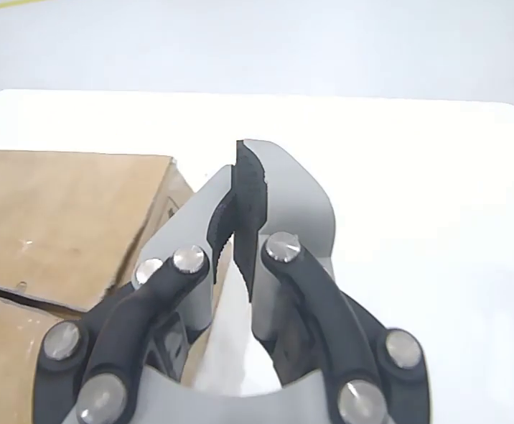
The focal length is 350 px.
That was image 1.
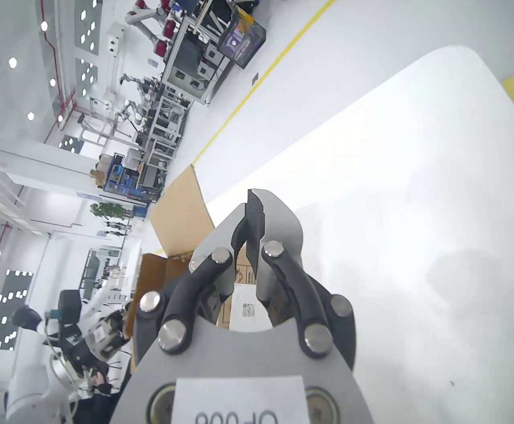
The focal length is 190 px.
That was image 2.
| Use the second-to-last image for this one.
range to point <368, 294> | 33.4 cm |
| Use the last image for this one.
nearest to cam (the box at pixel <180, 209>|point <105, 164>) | The box at pixel <180, 209> |
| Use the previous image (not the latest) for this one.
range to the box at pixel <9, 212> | 26.6 cm |
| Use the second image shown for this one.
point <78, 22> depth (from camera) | 460.2 cm |
